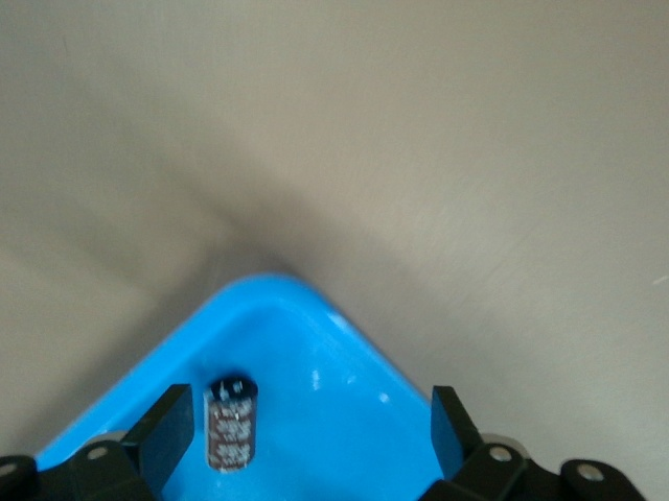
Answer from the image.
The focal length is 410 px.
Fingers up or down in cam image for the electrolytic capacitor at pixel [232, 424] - down
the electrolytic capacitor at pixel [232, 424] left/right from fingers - left: 1.8 inches
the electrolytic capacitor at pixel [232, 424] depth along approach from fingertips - 1.9 inches
